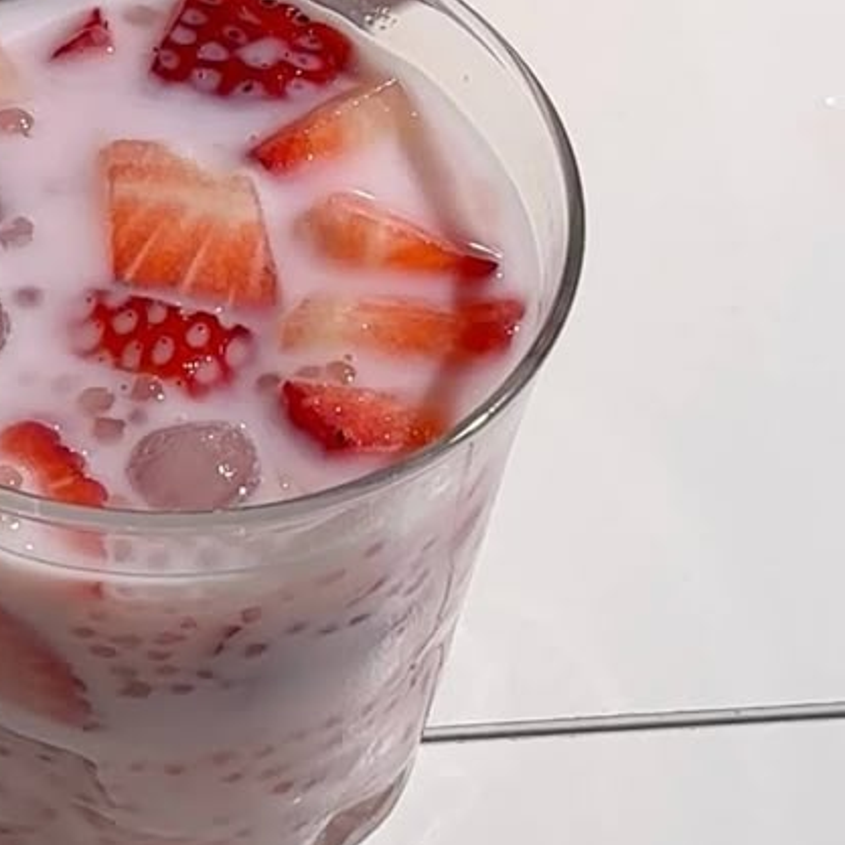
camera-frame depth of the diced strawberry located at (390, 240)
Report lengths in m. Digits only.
0.47
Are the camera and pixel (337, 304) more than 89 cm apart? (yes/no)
no
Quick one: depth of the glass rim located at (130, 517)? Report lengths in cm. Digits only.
42
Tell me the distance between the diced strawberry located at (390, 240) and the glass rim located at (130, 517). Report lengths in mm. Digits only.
60
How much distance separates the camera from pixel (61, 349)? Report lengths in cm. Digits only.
46
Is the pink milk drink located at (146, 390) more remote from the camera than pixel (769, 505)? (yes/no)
no
